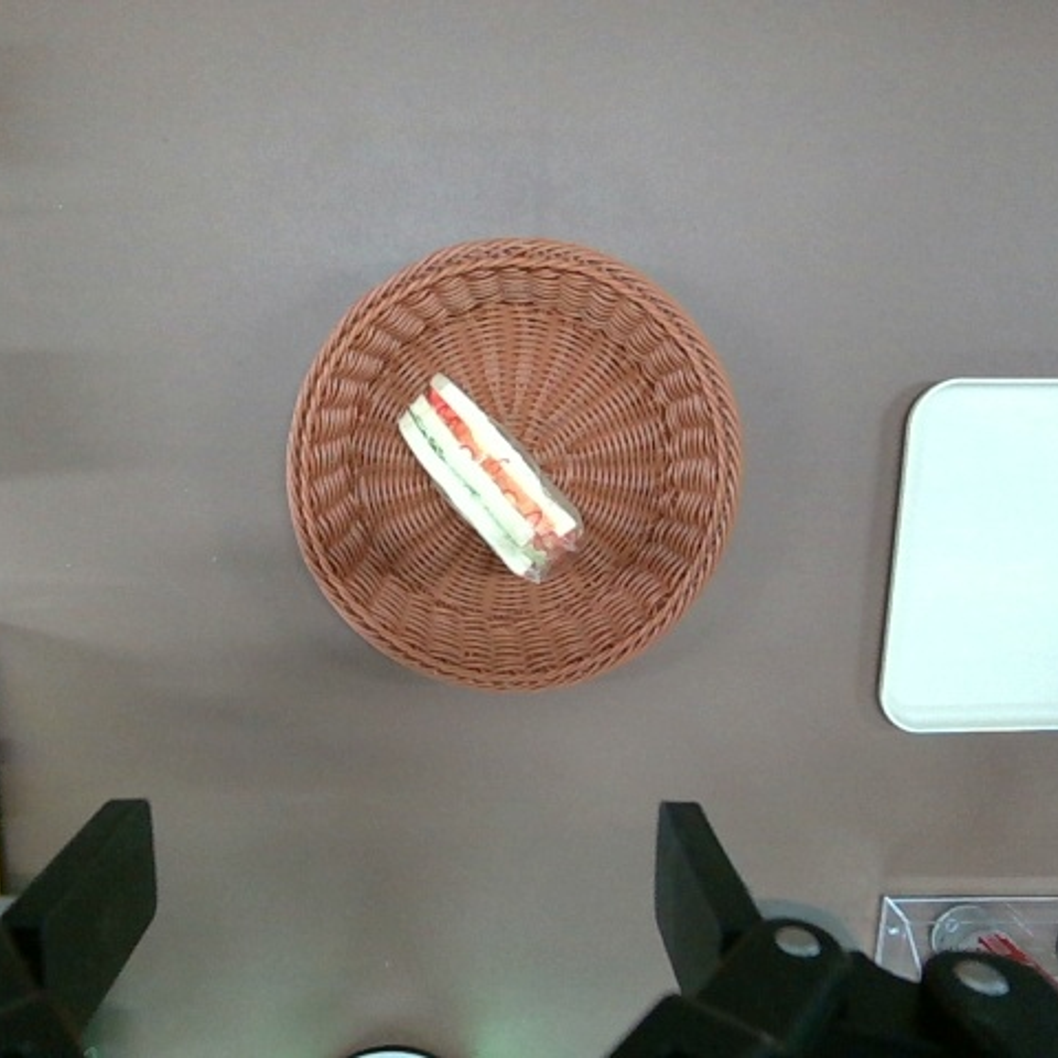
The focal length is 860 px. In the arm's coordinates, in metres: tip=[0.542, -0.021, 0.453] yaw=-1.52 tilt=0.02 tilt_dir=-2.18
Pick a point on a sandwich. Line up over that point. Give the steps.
Sandwich: pixel (488, 474)
Going straight down, the gripper lands at: (443, 503)
Offset right in the picture ≈ 0.028 m
Offset up in the picture ≈ 0.028 m
Picture right, in the arm's axes = (cos(yaw), sin(yaw)) = (cos(-1.52), sin(-1.52)) = (0.051, -0.999)
Picture up, in the arm's axes = (-sin(yaw), cos(yaw)) = (0.999, 0.051)
Move = offset right × picture right + offset up × picture up = 0.028 × (0.051, -0.999) + 0.028 × (0.999, 0.051) = (0.029, -0.027) m
Goal = tip + move = (0.542, -0.021) + (0.029, -0.027) = (0.571, -0.048) m
Length of the move = √(0.029² + (-0.027)²) = 0.040 m
Lined up before the move (within 0.02 m)? 0.040 ≥ 0.02, so no
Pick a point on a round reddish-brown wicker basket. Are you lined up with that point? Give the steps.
Round reddish-brown wicker basket: pixel (360, 574)
Going straight down, the gripper lands at: (443, 503)
Offset right in the picture ≈ -0.057 m
Offset up in the picture ≈ -0.045 m
Picture right, in the arm's axes = (cos(yaw), sin(yaw)) = (cos(-1.52), sin(-1.52)) = (0.051, -0.999)
Picture up, in the arm's axes = (-sin(yaw), cos(yaw)) = (0.999, 0.051)
Move = offset right × picture right + offset up × picture up = -0.057 × (0.051, -0.999) + (-0.045) × (0.999, 0.051) = (-0.048, 0.055) m
Goal = tip + move = (0.542, -0.021) + (-0.048, 0.055) = (0.494, 0.034) m
Length of the move = √((-0.048)² + 0.055²) = 0.073 m
Lined up (within 0.02 m)? 0.073 ≥ 0.02, so no
